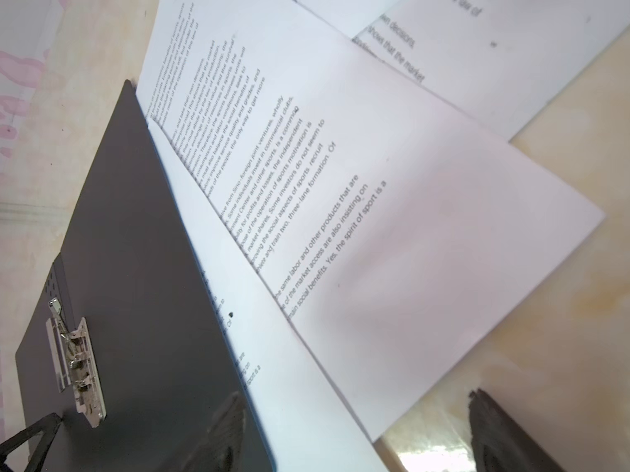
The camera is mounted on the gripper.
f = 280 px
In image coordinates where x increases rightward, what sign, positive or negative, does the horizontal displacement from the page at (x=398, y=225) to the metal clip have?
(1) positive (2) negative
2
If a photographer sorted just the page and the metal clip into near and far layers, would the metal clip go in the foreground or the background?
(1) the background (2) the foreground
1
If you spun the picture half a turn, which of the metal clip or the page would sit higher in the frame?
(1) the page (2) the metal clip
2
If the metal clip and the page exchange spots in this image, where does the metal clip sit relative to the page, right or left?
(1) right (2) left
1
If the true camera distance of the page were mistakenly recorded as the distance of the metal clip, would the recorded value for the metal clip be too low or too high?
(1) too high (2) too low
2
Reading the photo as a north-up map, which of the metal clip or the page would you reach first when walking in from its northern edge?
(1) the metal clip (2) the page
2
